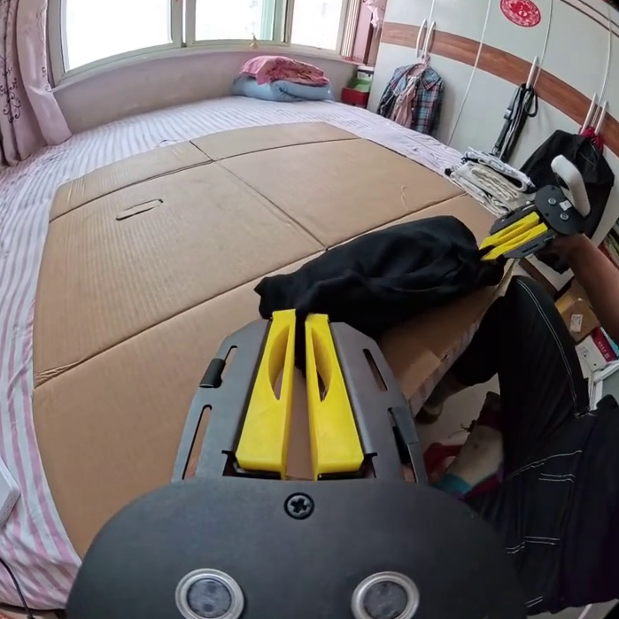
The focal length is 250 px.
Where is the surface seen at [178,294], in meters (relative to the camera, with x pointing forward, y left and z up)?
(0.391, 0.225, 0.027)

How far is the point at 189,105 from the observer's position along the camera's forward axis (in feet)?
4.973

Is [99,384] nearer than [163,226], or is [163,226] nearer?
[99,384]

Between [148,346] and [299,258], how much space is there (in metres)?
0.316

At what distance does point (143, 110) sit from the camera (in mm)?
1443

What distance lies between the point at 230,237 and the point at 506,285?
700 millimetres

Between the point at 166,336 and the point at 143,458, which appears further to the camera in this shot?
the point at 166,336

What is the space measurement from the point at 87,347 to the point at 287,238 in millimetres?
436

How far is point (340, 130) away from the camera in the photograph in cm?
117.4

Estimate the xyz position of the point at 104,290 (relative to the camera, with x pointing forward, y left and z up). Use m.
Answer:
(0.370, 0.388, 0.039)

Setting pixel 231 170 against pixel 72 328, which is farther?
pixel 231 170

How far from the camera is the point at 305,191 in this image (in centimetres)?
66.4

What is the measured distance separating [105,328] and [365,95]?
3.589 metres

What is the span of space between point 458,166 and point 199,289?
4.335ft

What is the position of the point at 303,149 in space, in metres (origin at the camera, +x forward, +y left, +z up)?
(0.902, 0.016, 0.658)

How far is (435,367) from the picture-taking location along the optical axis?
1.254ft

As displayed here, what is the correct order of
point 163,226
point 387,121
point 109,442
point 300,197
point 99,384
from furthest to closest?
1. point 387,121
2. point 300,197
3. point 163,226
4. point 99,384
5. point 109,442

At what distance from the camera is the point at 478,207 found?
32.60 inches

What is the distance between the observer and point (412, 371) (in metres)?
0.372

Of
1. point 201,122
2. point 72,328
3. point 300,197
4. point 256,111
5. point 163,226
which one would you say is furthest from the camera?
point 256,111

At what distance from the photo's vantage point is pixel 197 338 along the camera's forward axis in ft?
1.132

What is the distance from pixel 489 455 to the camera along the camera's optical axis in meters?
0.540

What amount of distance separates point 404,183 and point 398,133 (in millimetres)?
1065
